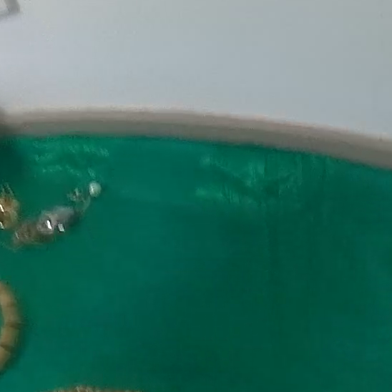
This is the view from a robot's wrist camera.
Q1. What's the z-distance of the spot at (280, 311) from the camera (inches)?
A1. 11.5 in.

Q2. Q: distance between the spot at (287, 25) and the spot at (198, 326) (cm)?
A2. 23.5 cm.

